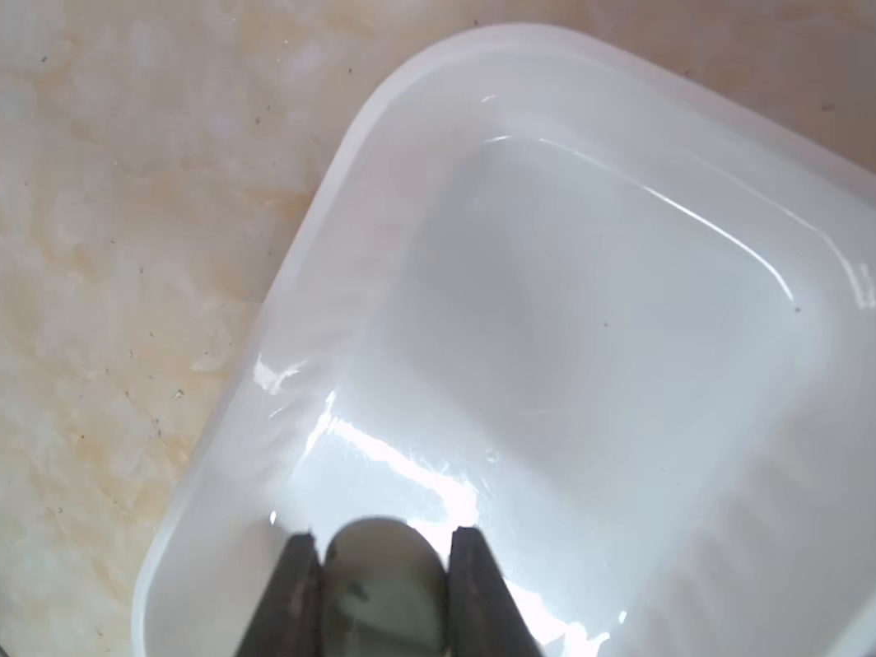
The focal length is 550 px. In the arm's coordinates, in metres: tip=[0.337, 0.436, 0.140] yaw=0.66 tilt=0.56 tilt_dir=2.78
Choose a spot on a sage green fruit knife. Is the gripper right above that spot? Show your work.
Sage green fruit knife: at (384, 601)
Going straight down, the gripper lands at: (378, 579)
Offset right in the image ≈ 0.005 m
Offset up in the image ≈ 0.003 m
Image right, in the arm's axes = (cos(yaw), sin(yaw)) = (cos(0.66), sin(0.66)) = (0.790, 0.613)
Image up, in the arm's axes = (-sin(yaw), cos(yaw)) = (-0.613, 0.790)
Move = offset right * image right + offset up * image up = 0.005 * (0.790, 0.613) + 0.003 * (-0.613, 0.790) = (0.002, 0.005) m
New position = tip + move = (0.337, 0.436) + (0.002, 0.005) = (0.339, 0.441) m
Distance to move = sqrt(0.002^2 + 0.005^2) = 0.005 m
Lined up (within 0.02 m)? 0.005 < 0.02, so yes
